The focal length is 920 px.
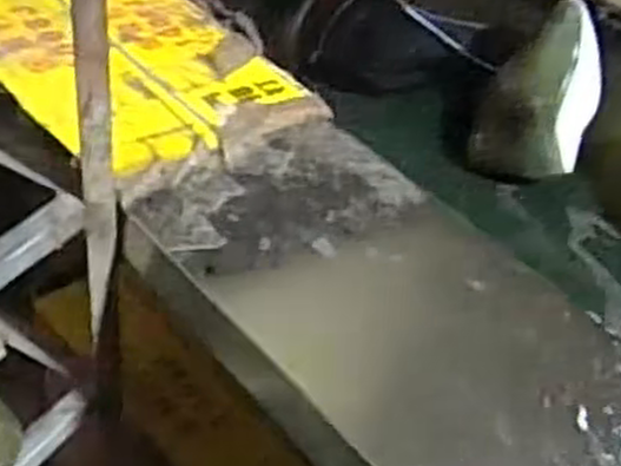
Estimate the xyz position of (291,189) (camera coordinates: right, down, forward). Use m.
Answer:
(-0.015, -0.034, 0.709)

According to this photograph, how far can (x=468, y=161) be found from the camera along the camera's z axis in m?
0.820

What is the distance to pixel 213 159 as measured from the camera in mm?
729

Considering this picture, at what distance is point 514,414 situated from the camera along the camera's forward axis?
1.854 feet

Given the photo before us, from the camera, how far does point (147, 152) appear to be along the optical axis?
2.339ft

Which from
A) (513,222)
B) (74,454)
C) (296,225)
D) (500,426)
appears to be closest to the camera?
(500,426)

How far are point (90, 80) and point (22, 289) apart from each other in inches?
23.99

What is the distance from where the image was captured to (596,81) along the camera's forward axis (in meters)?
0.861

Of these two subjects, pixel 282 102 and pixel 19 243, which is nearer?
pixel 19 243

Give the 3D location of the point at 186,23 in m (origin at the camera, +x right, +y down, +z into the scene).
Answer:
(-0.120, -0.203, 0.892)

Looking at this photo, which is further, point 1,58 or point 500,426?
point 1,58

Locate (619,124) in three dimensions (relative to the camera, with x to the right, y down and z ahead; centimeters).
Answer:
(38.2, -13.4, 114.3)

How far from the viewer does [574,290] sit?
2.318ft

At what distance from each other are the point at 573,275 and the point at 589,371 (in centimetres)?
12.0

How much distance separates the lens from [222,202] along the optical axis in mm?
691

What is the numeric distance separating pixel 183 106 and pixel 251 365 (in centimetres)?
26.9

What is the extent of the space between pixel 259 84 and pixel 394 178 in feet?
0.524

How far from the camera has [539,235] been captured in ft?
2.457

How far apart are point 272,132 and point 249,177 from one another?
0.053 m

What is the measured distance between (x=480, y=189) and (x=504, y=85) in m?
0.099

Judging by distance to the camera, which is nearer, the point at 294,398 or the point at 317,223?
the point at 294,398

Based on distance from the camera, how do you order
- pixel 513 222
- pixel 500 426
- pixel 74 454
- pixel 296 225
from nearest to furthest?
pixel 500 426
pixel 296 225
pixel 513 222
pixel 74 454

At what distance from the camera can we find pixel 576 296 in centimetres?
70.3
